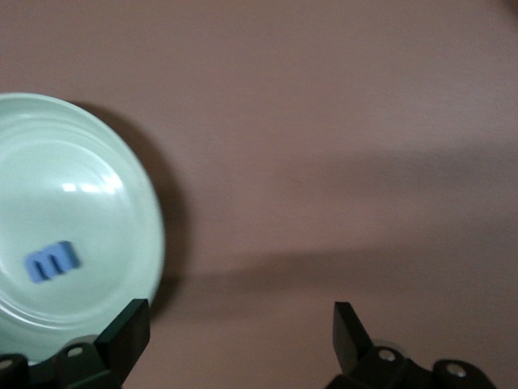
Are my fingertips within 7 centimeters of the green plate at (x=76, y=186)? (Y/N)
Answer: N.
